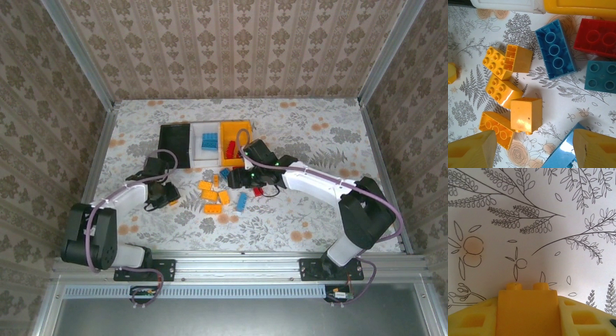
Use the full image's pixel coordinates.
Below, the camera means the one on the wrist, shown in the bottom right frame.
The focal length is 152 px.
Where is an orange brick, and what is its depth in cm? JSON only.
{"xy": [527, 309], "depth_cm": 7.7}
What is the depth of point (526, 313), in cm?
7.6
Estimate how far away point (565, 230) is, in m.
0.093
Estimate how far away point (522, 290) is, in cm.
8.1
